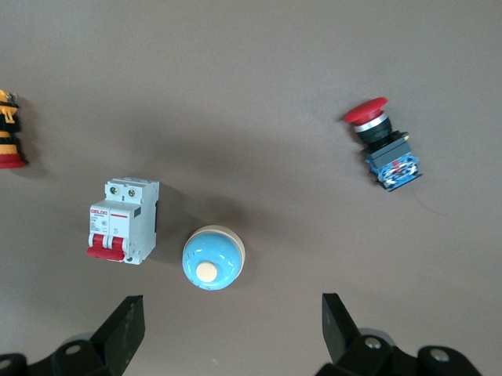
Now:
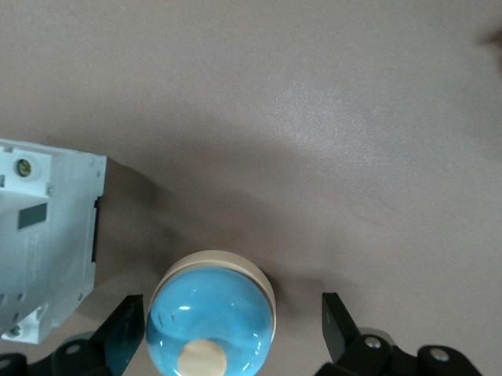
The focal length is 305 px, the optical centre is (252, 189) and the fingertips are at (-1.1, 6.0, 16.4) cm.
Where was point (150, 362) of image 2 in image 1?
[183, 272]
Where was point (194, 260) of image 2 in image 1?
[205, 229]
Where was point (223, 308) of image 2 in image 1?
[217, 251]
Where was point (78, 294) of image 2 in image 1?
[150, 247]
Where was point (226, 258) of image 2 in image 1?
[220, 229]
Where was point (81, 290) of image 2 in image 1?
[151, 245]
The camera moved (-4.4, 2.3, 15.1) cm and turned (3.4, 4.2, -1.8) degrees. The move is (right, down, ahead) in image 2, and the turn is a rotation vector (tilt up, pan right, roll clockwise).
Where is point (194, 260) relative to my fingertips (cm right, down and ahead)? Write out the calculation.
Same point in image 1: (205, 229)
Lens distortion: small, but there's too little parallax to triangulate reliably
Estimated depth ≈ 14.8 cm
Right of the camera = (x - centre x) * depth / focal length = (194 - 252) * 14.8 / 305 = -2.8 cm
Down from the camera = (y - centre y) * depth / focal length = (260 - 189) * 14.8 / 305 = 3.4 cm
Offset = (right, down, depth) - fingertips = (-2.8, 3.4, 14.8) - (-1.1, 6.0, 16.4) = (-1.7, -2.6, -1.6) cm
Is that point where the fingertips would close? no
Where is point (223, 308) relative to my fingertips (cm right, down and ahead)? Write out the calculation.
Same point in image 1: (217, 251)
Lens distortion: small
Without the rotation = (217, 251) rotated by (-3.4, -4.2, 1.8) degrees = (191, 269)
Shift in y = 269 - 308 = -39 px
Pixels from centre = 269 - 189 = 80 px
Depth = (focal length * move down - pixels from centre * move ahead) / shift = (305 * 2.3 - 80 * 15.1) / (-39) = (701.5 - 1208) / (-39) = -506.5 / (-39) = 13.0 cm
Right of the camera = (x - centre x) * depth / focal length = (223 - 252) * 13.0 / 305 = -1.2 cm
Down from the camera = (y - centre y) * depth / focal length = (308 - 189) * 13.0 / 305 = 5.1 cm
Offset = (right, down, depth) - fingertips = (-1.2, 5.1, 13.0) - (-1.1, 6.0, 16.4) = (-0.1, -0.9, -3.4) cm
Is that point where the fingertips would close? maybe
